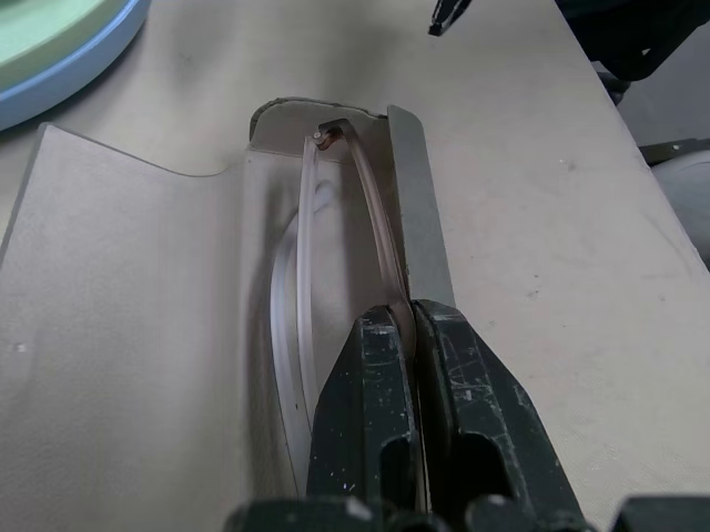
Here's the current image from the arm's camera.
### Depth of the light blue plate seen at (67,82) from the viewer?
16.7 centimetres

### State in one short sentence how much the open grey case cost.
I can't tell from the photo how much the case cost.

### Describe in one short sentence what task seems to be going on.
A gripper seems to be picking up or putting down a pair of glasses in an open case.

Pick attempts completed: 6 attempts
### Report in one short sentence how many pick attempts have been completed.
6 attempts have been completed.

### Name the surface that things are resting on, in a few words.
A pale, slightly marked tabletop.

